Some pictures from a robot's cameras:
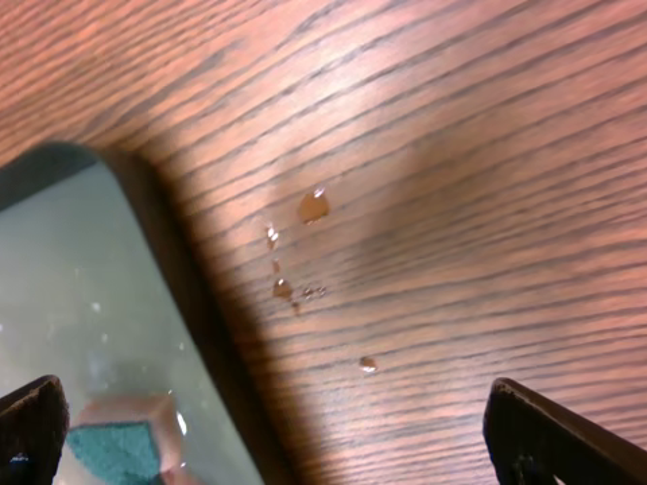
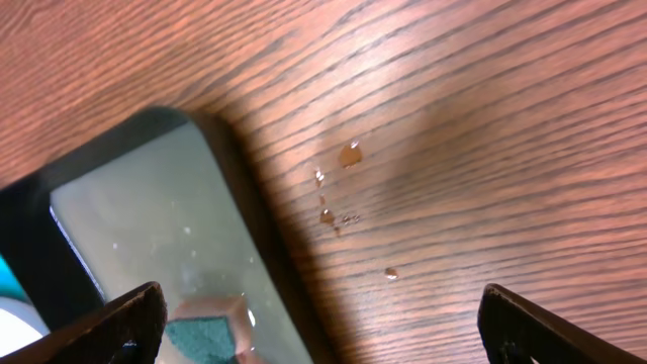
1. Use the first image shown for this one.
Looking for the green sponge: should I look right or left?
left
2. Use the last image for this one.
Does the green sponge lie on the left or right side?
left
